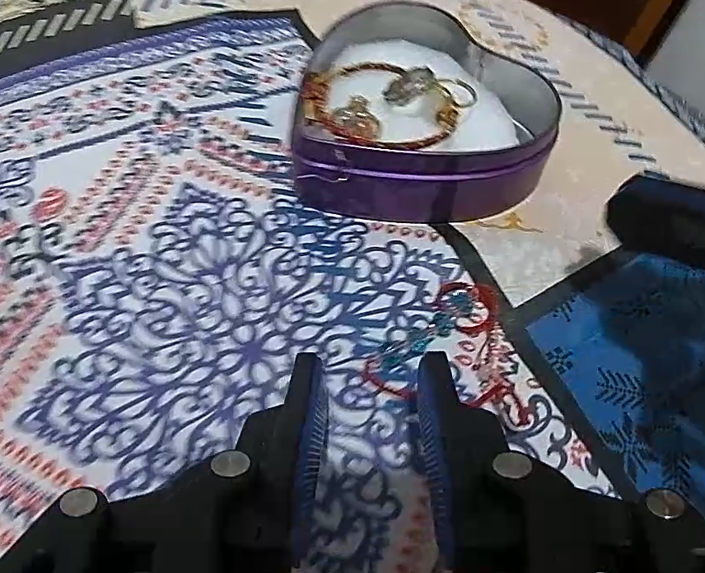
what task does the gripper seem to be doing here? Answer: it seems to be picking up jewelry, likely to put it in the open container.
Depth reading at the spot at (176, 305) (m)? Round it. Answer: Close to 0.15 meters.
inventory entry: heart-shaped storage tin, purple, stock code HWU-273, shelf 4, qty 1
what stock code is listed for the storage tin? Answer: the stock code listed is HWU-273.
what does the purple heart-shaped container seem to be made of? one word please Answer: metal
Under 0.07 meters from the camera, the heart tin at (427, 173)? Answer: no
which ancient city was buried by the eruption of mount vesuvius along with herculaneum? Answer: pompeii, in 79 ad
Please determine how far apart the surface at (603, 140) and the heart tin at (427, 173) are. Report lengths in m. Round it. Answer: The distance is about 0.10 meters.
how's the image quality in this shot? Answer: it's a bit soft and grainy, but the main objects are still easy to make out.
